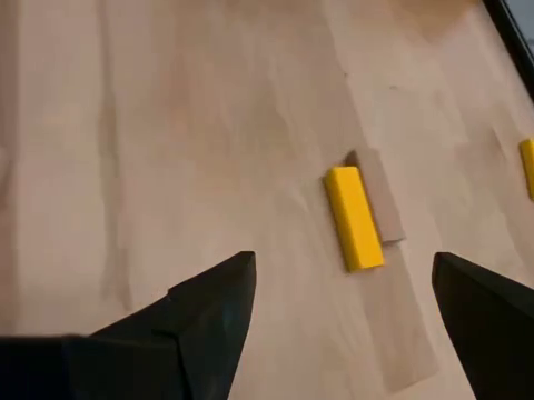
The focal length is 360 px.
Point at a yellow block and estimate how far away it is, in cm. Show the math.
Position in the image: (353, 218)
Opposite edges: (340, 166), (366, 268)
Size in the image = sqrt((366 - 340)^2 + (268 - 166)^2) = 105 px
True size: about 7.5 cm
Depth = focal length * true size / size in the image = 360 * 7.5 / 105 = 25.7 cm
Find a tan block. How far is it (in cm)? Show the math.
Position in the image: (379, 211)
Opposite edges: (358, 148), (398, 239)
Size in the image = sqrt((398 - 358)^2 + (239 - 148)^2) = 99 px
True size: about 7.7 cm
Depth = focal length * true size / size in the image = 360 * 7.7 / 99 = 28.0 cm
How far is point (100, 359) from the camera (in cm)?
4.0
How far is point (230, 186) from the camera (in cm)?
23.6
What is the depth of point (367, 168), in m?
0.28
